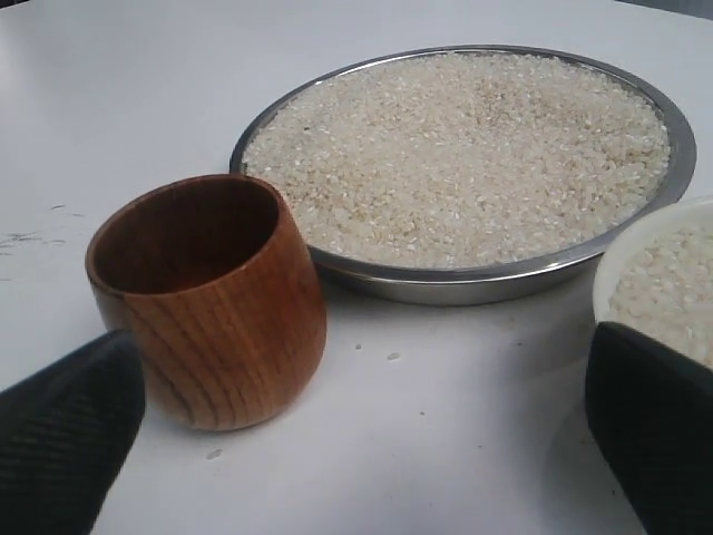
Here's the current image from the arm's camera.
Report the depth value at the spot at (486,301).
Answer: 232 millimetres
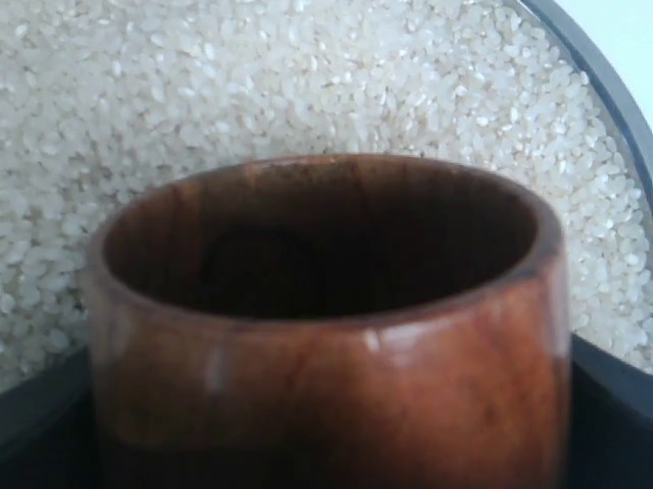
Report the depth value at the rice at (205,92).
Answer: 125 millimetres
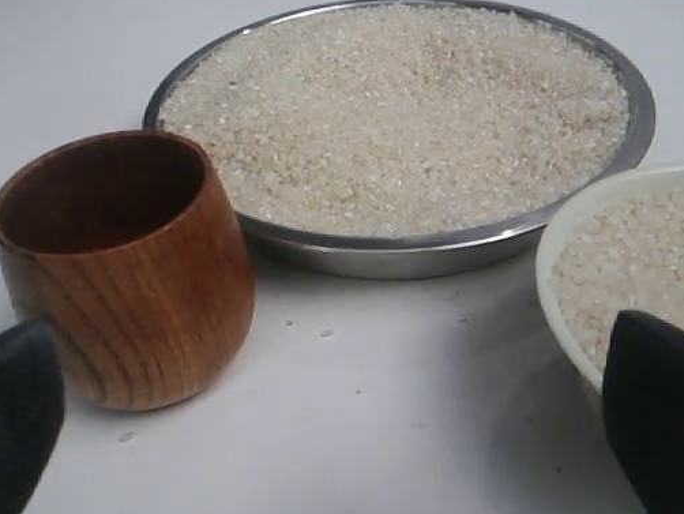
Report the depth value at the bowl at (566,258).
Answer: 206 millimetres
